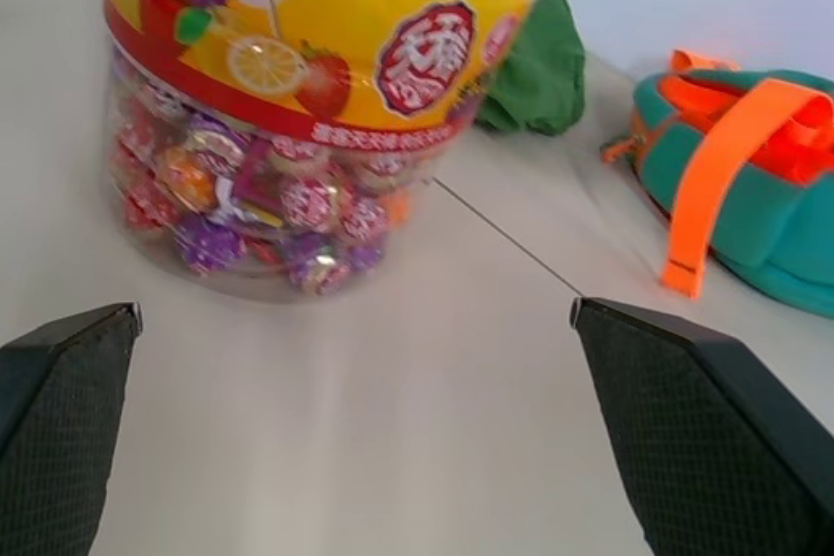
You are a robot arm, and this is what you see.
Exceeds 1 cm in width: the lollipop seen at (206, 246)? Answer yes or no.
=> Yes.
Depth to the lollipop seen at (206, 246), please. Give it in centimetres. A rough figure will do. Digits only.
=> 24
